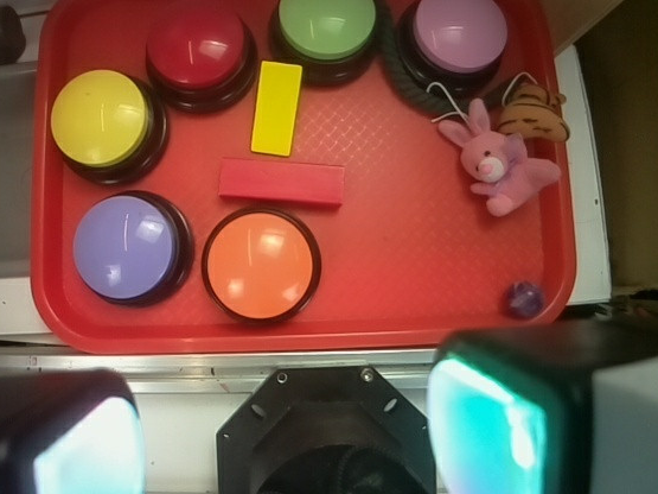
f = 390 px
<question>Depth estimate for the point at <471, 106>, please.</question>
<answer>Relative to the camera, the point at <471, 106> sits at a depth of 29.9 centimetres.</answer>
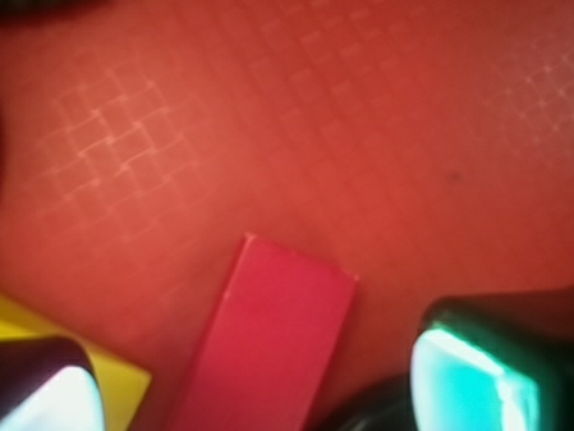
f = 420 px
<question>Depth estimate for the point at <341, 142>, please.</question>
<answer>Relative to the camera, the point at <341, 142> sits at a depth of 11.9 centimetres.</answer>
